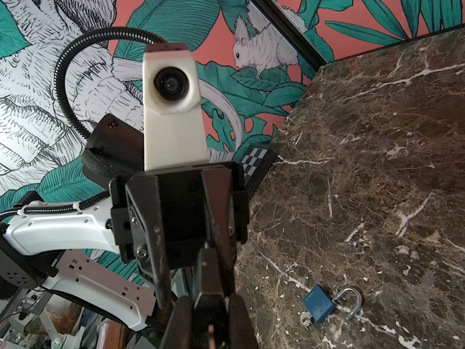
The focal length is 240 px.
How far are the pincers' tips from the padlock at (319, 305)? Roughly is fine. about 34cm
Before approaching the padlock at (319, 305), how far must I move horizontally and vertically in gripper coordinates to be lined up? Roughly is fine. right by 17cm, down by 24cm
